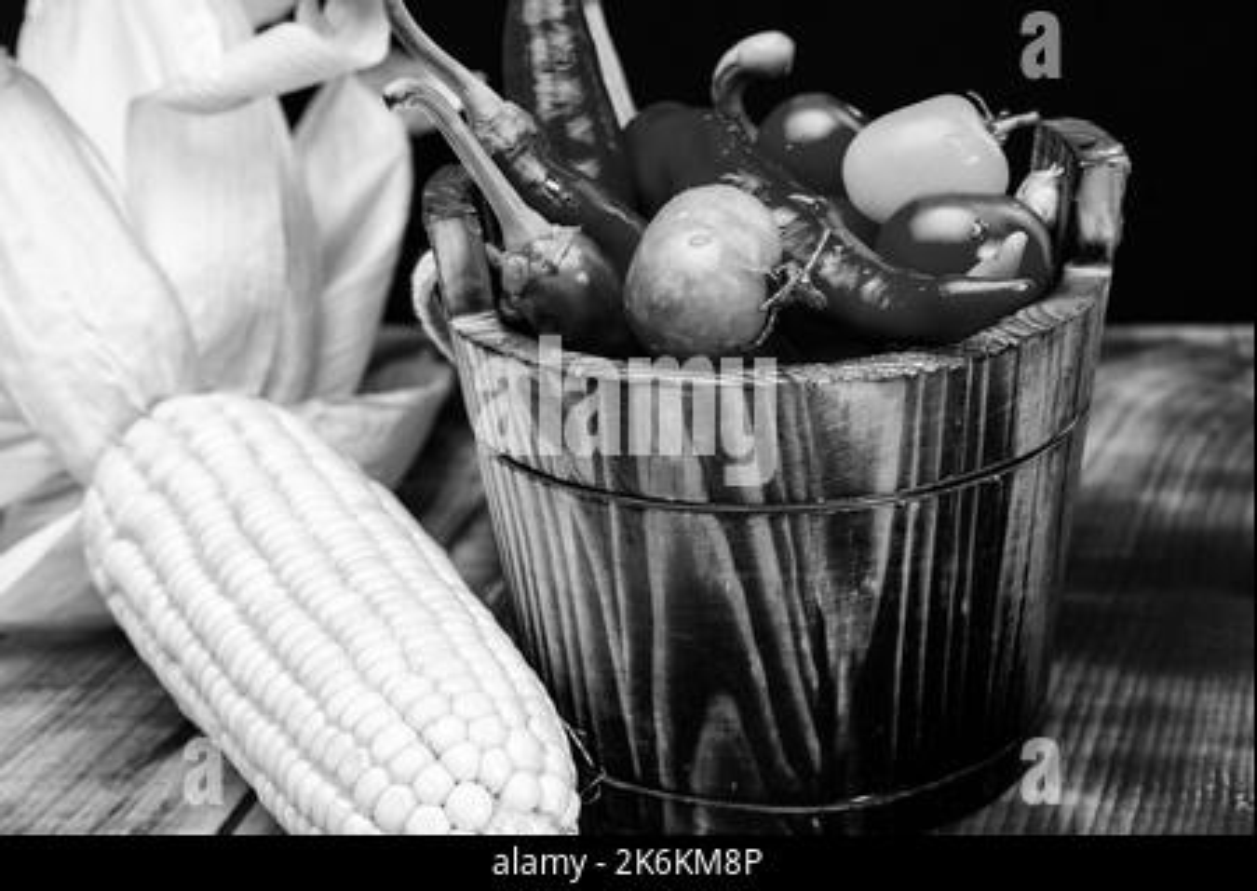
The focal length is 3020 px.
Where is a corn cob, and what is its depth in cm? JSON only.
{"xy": [319, 629], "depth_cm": 67.3}
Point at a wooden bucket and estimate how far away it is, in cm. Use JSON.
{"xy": [800, 557], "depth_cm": 63.9}
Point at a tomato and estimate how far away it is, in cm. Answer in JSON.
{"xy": [928, 155], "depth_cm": 68.8}
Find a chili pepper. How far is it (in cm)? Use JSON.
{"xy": [819, 238], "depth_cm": 67.7}
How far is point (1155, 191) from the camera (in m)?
0.967
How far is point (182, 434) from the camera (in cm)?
74.1
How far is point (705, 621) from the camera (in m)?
0.650
